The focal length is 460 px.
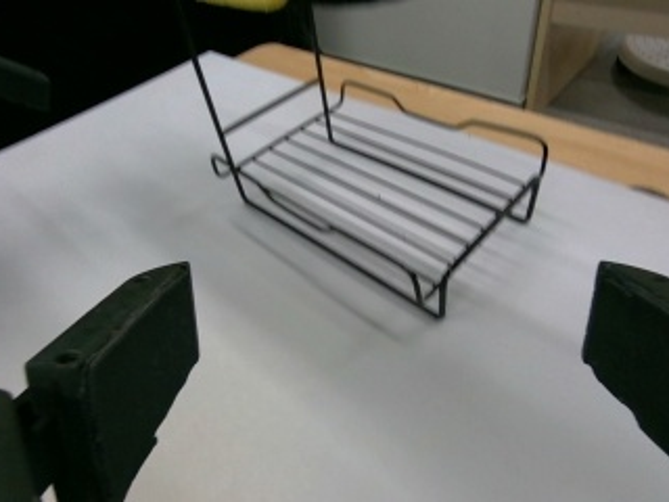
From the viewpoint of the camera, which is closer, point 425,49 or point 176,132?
point 176,132

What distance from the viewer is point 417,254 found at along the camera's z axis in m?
0.316

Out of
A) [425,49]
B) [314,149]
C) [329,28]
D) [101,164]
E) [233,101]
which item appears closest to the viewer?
[314,149]

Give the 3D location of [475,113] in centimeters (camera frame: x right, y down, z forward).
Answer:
(14.6, -14.2, 46.4)

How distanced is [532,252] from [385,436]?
6.31 inches

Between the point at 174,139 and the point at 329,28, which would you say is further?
the point at 329,28

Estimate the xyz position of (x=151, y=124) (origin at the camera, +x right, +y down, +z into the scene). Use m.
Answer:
(-0.201, -0.140, 0.505)

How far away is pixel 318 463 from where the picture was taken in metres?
0.226

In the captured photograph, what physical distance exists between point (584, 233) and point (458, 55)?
1.367 m

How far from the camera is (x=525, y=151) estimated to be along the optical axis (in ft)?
1.324

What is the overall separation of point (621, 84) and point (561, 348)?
5.687 ft

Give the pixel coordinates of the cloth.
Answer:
(239,5)

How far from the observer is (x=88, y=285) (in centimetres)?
33.8

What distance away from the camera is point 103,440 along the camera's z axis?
0.063 meters

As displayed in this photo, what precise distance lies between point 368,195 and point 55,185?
12.10 inches

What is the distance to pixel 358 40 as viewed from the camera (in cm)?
173.8

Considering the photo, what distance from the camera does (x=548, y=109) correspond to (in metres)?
1.531

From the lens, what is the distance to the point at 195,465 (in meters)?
0.234
